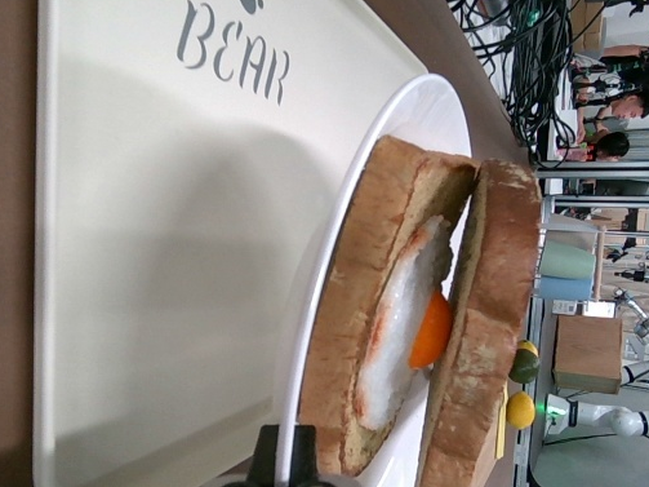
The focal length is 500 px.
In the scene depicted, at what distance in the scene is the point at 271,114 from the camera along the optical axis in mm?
260

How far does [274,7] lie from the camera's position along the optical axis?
25.7 cm

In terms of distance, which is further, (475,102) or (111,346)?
(475,102)

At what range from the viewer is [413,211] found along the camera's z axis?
0.169 metres

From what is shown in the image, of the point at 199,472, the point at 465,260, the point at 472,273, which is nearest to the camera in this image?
the point at 472,273

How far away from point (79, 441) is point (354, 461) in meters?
0.101

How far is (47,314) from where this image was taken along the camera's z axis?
15.7cm

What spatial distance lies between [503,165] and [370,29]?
20.7cm

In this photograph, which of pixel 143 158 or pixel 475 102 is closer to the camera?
pixel 143 158

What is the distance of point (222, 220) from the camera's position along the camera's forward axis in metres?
0.231

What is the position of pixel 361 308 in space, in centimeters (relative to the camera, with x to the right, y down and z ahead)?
(1.3, 2.2, 16.8)

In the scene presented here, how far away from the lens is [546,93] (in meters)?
1.082

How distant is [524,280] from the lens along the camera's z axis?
171 millimetres

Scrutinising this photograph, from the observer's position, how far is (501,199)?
0.597 feet

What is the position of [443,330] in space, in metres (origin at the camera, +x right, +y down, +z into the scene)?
(0.048, 0.035, 0.200)

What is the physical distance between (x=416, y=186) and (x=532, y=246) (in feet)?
0.155

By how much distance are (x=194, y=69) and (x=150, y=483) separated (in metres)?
0.173

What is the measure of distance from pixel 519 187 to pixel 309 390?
10.6 centimetres

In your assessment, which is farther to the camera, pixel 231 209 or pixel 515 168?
pixel 231 209

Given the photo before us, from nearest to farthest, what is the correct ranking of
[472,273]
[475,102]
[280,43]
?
1. [472,273]
2. [280,43]
3. [475,102]

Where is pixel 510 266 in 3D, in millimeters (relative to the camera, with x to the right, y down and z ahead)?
(64, 8, 172)

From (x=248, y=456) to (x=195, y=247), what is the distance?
118 mm

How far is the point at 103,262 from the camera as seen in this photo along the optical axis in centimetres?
17.7
